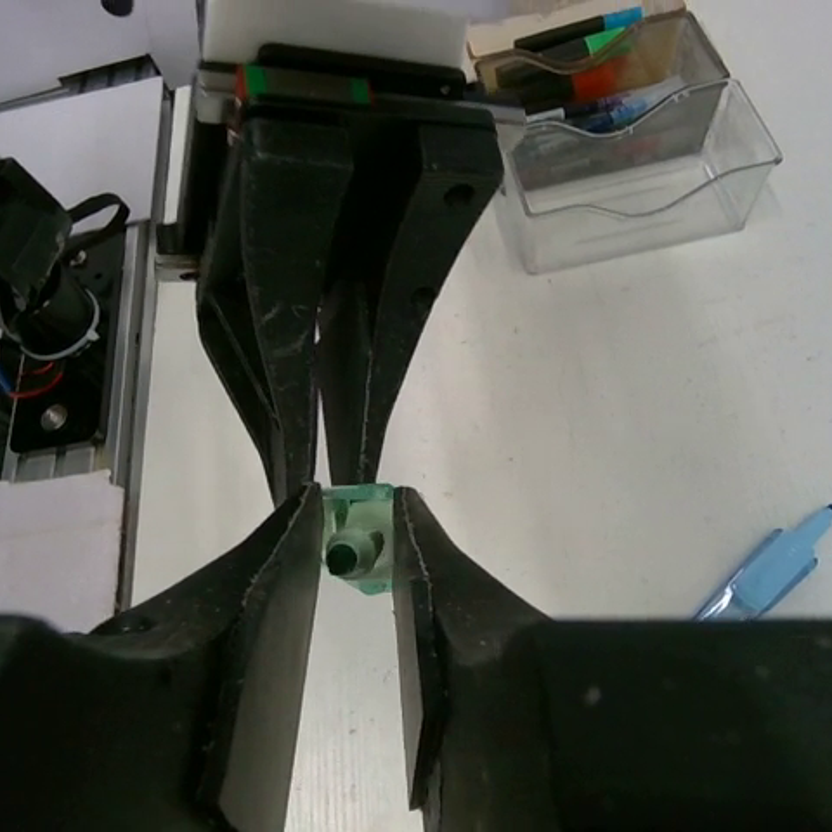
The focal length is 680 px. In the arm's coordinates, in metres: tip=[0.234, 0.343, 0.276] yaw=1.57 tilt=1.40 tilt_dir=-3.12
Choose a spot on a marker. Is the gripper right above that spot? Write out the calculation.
Marker: pixel (784, 559)
Going straight down, the gripper lands at: (365, 520)
Gap right in the image ≈ 0.186 m
Gap up in the image ≈ 0.056 m (measured parallel to the ground, though from here the point appears below the landing spot)
Image right, in the arm's axes = (cos(yaw), sin(yaw)) = (cos(1.57), sin(1.57)) = (0.001, 1.000)
Image up, in the arm's axes = (-sin(yaw), cos(yaw)) = (-1.000, 0.001)
Move = gap right * image right + gap up * image up = 0.186 * (0.001, 1.000) + 0.056 * (-1.000, 0.001) = (-0.056, 0.186) m
Target = tip + move = (0.234, 0.343) + (-0.056, 0.186) = (0.178, 0.529) m
Distance to move = sqrt((-0.056)^2 + 0.186^2) = 0.194 m
Lined up (within 0.02 m)? 0.194 >= 0.02, so no
